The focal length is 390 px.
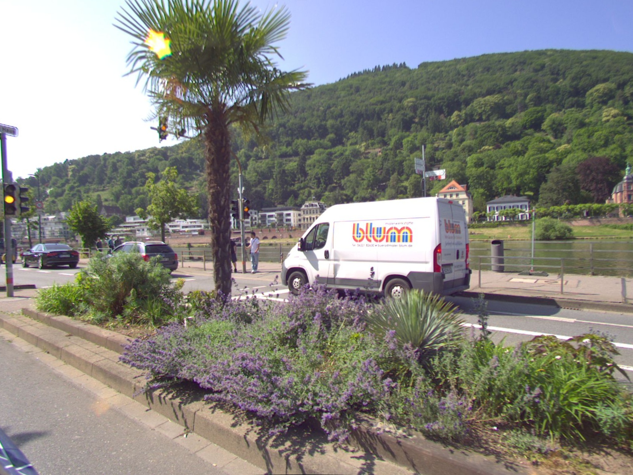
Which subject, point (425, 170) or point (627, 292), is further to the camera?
point (425, 170)

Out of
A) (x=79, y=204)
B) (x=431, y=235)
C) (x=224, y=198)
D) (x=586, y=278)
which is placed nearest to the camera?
(x=224, y=198)

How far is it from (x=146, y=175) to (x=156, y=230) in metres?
3.81

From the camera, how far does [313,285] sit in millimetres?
10384

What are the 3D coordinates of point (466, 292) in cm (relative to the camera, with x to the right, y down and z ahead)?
(337, 120, 901)

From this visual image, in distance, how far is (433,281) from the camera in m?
8.41

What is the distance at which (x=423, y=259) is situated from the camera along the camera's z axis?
28.0 feet

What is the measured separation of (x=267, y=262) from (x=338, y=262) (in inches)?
465

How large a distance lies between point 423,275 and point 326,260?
101 inches

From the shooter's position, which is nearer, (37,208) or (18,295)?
(18,295)

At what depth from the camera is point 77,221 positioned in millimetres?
31867

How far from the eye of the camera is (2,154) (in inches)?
425

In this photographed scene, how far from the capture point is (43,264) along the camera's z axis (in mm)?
22040

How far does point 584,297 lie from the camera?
367 inches

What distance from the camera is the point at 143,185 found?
25.3m

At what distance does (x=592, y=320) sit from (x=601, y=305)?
1.85 m

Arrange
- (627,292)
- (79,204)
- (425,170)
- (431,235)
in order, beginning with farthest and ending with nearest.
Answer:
(79,204) > (425,170) > (627,292) > (431,235)

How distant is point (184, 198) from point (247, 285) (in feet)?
41.6

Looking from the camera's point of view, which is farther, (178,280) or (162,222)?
(162,222)

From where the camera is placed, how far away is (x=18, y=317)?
275 inches

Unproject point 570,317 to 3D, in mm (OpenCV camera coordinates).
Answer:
(5023, 1532, 7980)

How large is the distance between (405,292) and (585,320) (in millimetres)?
3331

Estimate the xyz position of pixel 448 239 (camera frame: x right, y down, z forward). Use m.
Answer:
(2.91, 0.04, 8.78)
